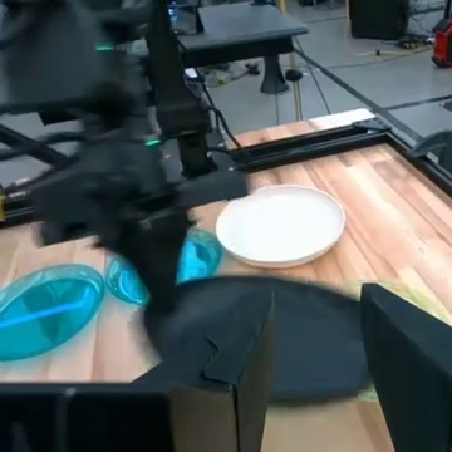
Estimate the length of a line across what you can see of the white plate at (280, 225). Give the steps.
Actual size ≈ 18.3 cm
Edge pixels: (216, 226), (343, 226)
Size in the image = 343 − 216 = 127 px
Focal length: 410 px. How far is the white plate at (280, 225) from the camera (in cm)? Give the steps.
Depth = focal length × actual size ÷ size in the image = 410 × 18.3 ÷ 127 = 59.1 cm
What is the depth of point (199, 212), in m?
0.65
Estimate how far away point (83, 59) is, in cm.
23.9
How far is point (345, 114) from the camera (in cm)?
89.0
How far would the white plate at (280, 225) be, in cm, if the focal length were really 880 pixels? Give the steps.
Depth = focal length × actual size ÷ size in the image = 880 × 18.3 ÷ 127 = 126.8 cm
